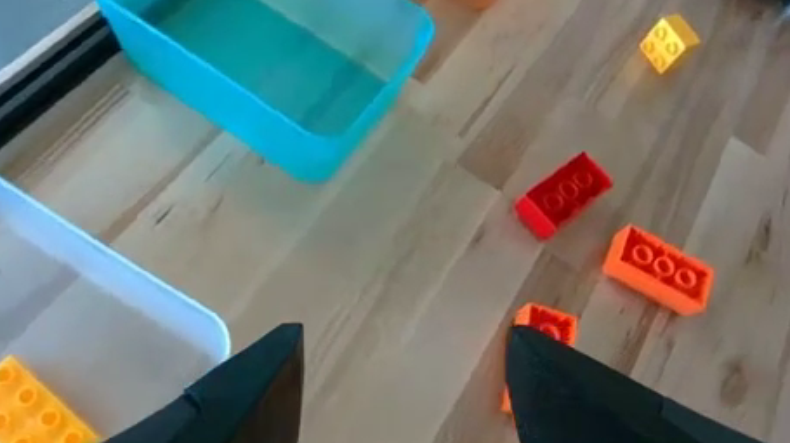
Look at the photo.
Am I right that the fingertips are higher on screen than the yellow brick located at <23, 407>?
Yes.
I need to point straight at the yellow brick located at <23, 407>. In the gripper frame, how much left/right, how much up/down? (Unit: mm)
178 millimetres to the left, 109 millimetres down.
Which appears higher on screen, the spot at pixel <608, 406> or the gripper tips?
The gripper tips.
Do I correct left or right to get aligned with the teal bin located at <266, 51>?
Left.
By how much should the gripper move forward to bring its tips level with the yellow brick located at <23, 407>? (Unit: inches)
5 inches.
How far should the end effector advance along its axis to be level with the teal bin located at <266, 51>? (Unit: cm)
34 centimetres.
